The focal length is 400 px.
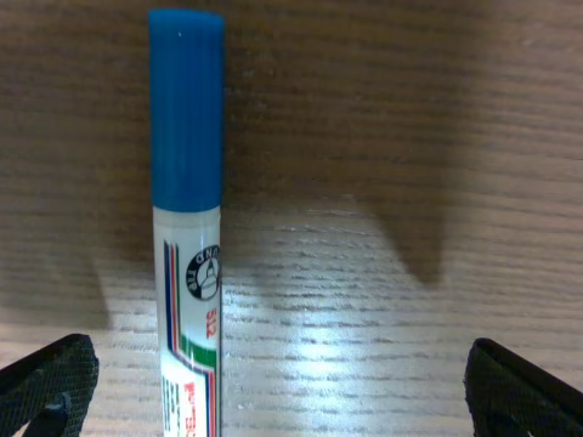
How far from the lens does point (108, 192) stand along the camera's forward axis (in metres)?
0.095

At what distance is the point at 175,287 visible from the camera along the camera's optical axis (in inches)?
3.42

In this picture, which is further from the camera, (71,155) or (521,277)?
(521,277)

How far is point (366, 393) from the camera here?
125 millimetres

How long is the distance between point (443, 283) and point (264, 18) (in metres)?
0.084

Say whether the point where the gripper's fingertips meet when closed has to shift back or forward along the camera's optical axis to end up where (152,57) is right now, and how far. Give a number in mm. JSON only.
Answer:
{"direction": "back", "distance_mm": 19}

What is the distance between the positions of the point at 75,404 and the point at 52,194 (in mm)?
50

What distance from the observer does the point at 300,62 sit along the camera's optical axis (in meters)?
0.090

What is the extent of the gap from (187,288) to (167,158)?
1.15 inches

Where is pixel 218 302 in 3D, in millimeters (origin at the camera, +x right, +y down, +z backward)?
(-18, 21, -95)

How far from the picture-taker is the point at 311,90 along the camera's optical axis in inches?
3.65

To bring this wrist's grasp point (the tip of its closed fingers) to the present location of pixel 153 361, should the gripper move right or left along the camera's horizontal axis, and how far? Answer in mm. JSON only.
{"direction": "left", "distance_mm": 35}

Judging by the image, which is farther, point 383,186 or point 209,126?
point 383,186

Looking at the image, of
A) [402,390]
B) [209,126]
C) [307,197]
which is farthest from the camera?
[402,390]

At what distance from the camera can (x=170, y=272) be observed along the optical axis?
8.6cm

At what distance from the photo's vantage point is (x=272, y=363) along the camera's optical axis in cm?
11.7

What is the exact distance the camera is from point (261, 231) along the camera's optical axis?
0.103 meters

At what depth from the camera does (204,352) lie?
95 millimetres

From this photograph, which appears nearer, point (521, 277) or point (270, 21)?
point (270, 21)

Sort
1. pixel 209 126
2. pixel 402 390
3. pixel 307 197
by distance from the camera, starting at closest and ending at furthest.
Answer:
pixel 209 126
pixel 307 197
pixel 402 390

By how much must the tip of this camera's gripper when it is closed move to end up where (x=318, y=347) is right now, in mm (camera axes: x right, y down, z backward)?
(13, 4, -22)

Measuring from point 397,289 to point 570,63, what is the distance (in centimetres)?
7.1

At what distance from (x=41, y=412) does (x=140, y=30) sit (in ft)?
0.275

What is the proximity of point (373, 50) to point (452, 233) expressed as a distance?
5.3 centimetres

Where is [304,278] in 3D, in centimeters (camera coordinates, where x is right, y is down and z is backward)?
(0.3, 1.6, -10.9)

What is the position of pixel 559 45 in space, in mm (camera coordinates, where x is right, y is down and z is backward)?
(64, -41, -96)

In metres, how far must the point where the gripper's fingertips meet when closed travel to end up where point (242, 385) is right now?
0.030
